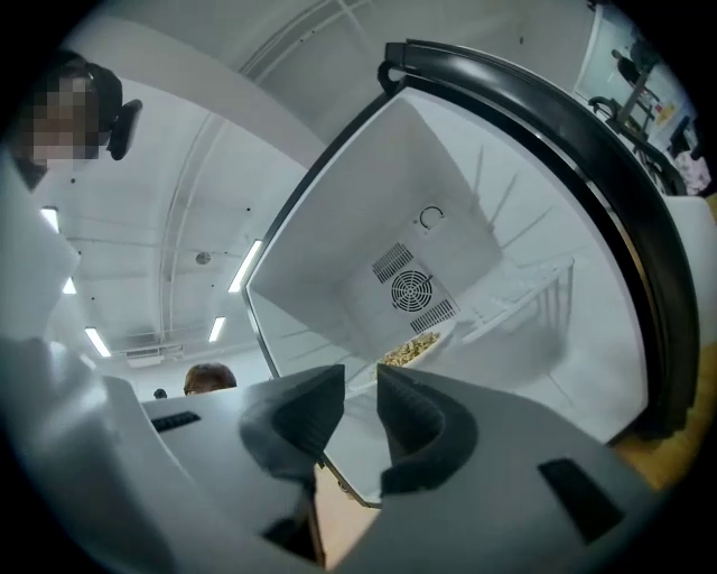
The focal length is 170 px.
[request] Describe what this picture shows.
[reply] A wide-angle view from above a dark-tipped gripper shows the open white interior of a small fridge-like box with a container of yellowish food bits inside, in a bright room with people nearby.
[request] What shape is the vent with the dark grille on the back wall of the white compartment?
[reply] The vent is round.
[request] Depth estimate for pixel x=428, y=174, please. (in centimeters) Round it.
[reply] 24 centimetres
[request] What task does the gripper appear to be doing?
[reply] Reaching into an open fridge-like box
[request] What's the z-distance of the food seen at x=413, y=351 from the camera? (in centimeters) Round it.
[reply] 16 centimetres
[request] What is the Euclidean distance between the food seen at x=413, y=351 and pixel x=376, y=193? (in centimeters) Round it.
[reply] 22 centimetres
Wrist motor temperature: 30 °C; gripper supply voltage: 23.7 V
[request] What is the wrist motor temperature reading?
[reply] 30 °C
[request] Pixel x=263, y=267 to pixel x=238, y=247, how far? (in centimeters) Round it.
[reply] 318 centimetres
